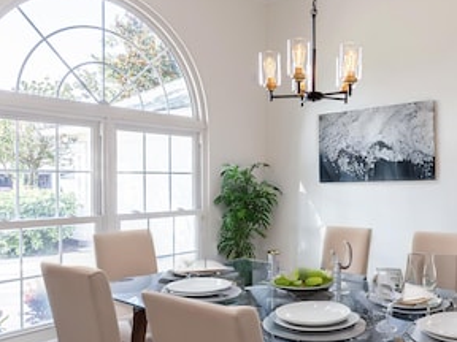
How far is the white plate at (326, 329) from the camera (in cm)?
164.2
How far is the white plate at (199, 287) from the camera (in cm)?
213.8
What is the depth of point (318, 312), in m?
1.725
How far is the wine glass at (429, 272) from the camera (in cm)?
185.5
